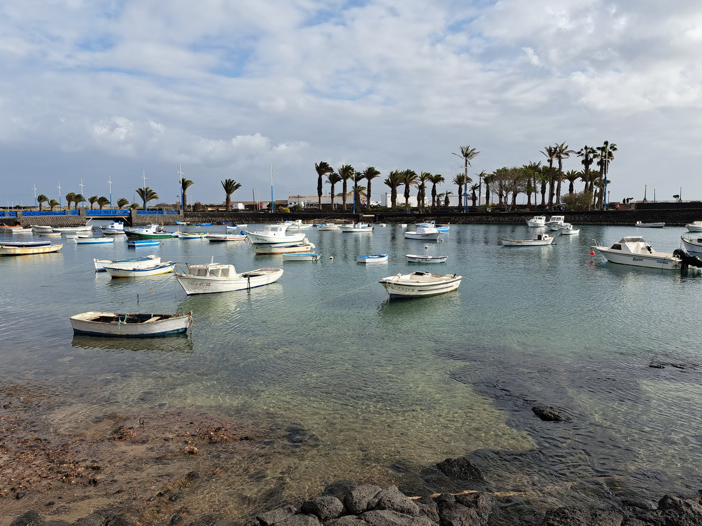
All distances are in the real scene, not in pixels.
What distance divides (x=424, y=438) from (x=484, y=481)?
2397 mm

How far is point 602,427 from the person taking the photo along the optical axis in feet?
44.4

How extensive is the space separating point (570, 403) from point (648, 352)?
8.24 meters

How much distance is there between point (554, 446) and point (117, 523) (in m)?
10.7

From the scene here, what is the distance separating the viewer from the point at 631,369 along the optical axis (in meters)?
18.4

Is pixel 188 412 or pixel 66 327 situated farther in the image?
pixel 66 327

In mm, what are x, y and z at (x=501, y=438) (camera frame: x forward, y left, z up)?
(12910, -4249, -4960)

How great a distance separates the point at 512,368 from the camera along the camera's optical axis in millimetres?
18541

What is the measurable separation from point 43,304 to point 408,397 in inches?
1101

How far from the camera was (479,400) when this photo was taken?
50.7ft

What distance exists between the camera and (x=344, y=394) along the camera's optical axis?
16077 mm

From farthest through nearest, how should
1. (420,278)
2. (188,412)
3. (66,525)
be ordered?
(420,278) → (188,412) → (66,525)

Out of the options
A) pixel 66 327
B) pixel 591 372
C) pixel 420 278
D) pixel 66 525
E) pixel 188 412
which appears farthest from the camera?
pixel 420 278

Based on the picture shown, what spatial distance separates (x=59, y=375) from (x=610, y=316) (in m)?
28.7

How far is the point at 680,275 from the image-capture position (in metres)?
42.2

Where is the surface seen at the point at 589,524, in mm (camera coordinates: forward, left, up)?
(8847, -4631, -5074)

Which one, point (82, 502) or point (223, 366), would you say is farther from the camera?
point (223, 366)

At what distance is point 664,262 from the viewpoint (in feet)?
148

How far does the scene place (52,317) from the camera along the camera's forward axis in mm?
27636

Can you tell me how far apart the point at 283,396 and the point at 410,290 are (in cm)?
1676

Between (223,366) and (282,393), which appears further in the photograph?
(223,366)

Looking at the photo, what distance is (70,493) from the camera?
402 inches

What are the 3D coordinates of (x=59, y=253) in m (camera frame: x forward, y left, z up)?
(65.34, 41.66, 1.34)
